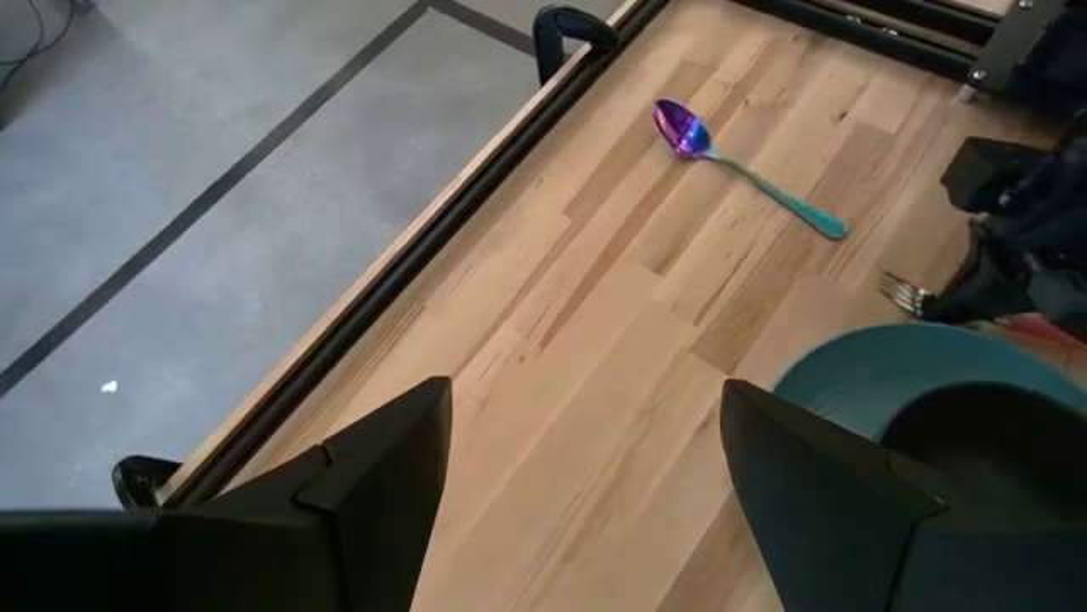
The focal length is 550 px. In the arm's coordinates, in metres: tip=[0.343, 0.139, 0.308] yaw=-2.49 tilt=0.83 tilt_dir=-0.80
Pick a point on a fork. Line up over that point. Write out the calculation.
Fork: at (901, 289)
Where the gripper would land: (624, 541)
Error right in the image ≈ 0.232 m
Error up in the image ≈ 0.183 m
Image right, in the arm's axes = (cos(yaw), sin(yaw)) = (cos(-2.49), sin(-2.49)) = (-0.795, -0.606)
Image up, in the arm's axes = (-sin(yaw), cos(yaw)) = (0.606, -0.795)
Move = error right × image right + error up × image up = 0.232 × (-0.795, -0.606) + 0.183 × (0.606, -0.795) = (-0.074, -0.286) m
New position = tip + move = (0.343, 0.139) + (-0.074, -0.286) = (0.269, -0.147) m
Distance to move = √((-0.074)² + (-0.286)²) = 0.295 m
Already lined up (within 0.02 m)? 0.295 ≥ 0.02, so no
